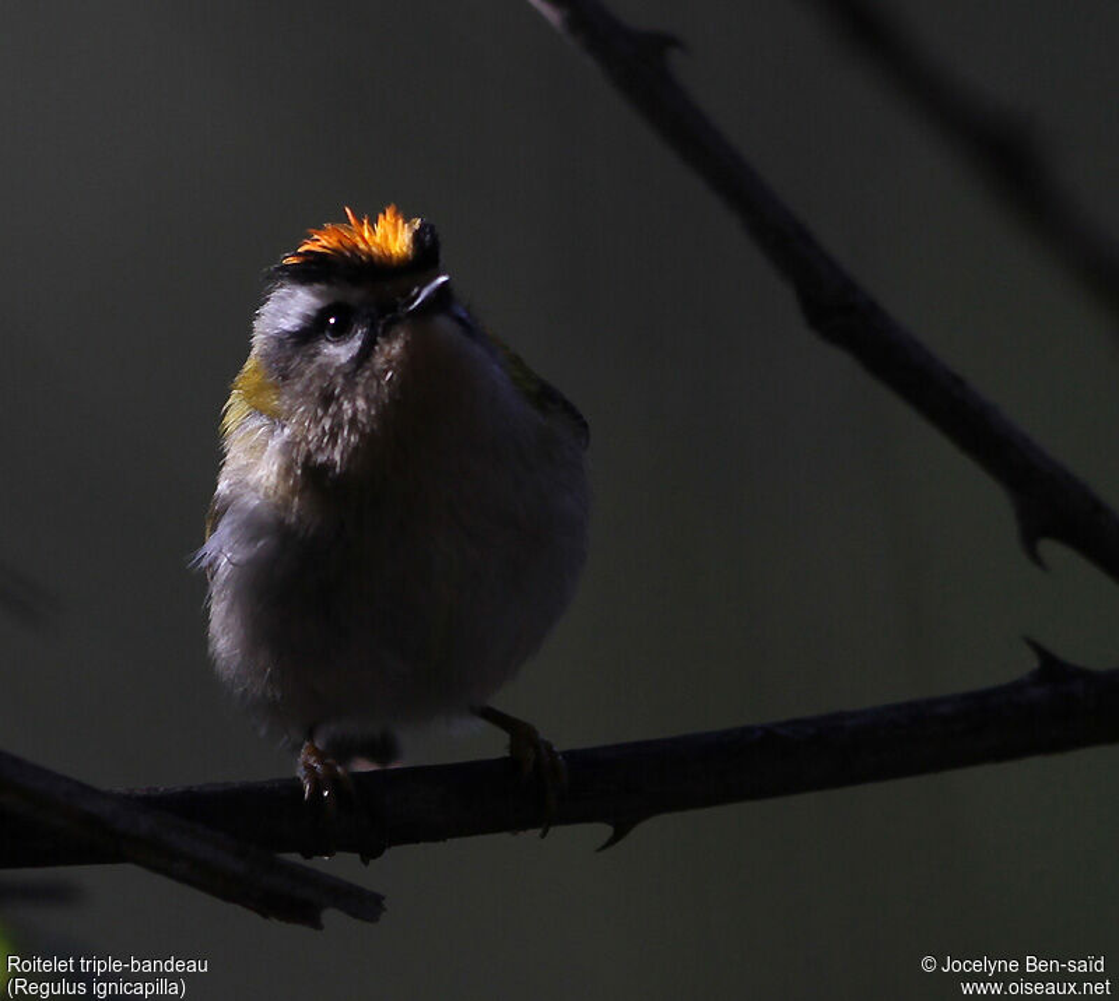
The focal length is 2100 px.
the small bird measured width:
0.045 m.
